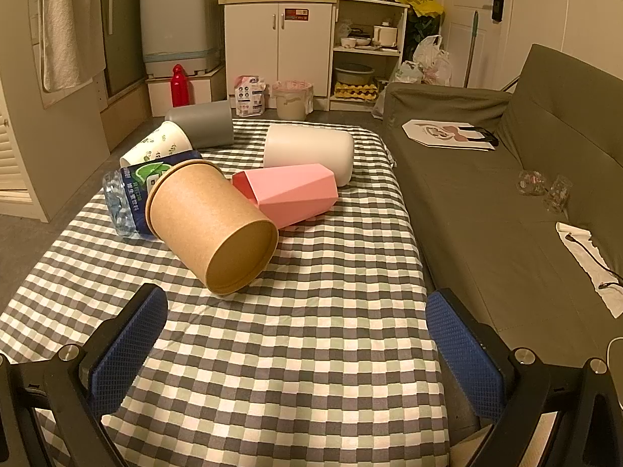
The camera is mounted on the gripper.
Is the brown paper cup near (x=218, y=233) wider than 6 inches in width?
A. Yes
B. No
Answer: B
In the image, should the brown paper cup near (x=218, y=233) move up or down to reach the white cup near (x=167, y=139)?
A. down
B. up
Answer: B
Seen from the camera, does the brown paper cup near (x=218, y=233) appear closer or farther than the white cup near (x=167, y=139)?
A. closer
B. farther
Answer: A
